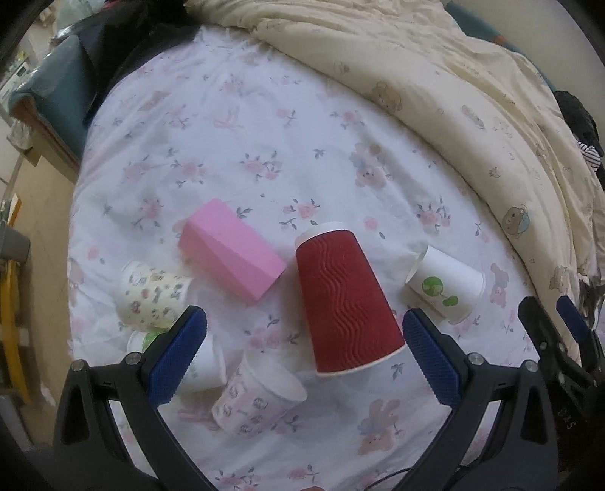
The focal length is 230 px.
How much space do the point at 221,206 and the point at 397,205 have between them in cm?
21.7

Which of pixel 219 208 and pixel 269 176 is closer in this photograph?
pixel 219 208

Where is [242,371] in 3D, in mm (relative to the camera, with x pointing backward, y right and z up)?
(-160, -48, -103)

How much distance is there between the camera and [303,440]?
189 mm

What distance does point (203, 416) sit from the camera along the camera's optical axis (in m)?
0.181

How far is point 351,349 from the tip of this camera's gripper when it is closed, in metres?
0.065

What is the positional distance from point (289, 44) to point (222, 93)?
184mm

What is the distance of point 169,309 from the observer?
0.172 meters

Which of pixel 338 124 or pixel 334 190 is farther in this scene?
pixel 338 124

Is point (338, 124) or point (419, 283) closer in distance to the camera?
point (419, 283)

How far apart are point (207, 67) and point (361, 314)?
19.53 inches

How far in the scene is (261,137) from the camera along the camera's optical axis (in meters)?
0.301

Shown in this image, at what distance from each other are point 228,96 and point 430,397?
1.727 ft

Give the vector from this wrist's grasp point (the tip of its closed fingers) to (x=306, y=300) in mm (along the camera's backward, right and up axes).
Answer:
(-71, 3, -16)

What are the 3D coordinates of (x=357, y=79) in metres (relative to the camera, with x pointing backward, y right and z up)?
(-0.311, 0.090, 0.270)

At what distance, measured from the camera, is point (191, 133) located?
285 mm

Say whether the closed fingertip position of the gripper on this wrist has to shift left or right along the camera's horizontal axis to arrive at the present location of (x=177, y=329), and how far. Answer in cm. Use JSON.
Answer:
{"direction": "left", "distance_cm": 5.5}

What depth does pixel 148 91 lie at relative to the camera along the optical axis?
29.8 centimetres

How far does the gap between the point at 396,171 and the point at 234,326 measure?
0.285m

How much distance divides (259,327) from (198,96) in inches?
14.43

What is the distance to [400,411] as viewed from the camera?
205 millimetres

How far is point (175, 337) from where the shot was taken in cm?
8.0

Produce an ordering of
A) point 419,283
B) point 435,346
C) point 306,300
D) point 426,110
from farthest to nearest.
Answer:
point 426,110
point 419,283
point 306,300
point 435,346

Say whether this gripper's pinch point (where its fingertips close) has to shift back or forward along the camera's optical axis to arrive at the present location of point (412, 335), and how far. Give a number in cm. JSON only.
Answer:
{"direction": "back", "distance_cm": 3.2}

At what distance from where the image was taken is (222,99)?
1.019 feet

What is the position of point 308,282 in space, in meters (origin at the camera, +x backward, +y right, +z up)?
(-0.202, 0.004, -0.035)

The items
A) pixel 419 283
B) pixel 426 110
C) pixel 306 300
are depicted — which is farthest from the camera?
pixel 426 110
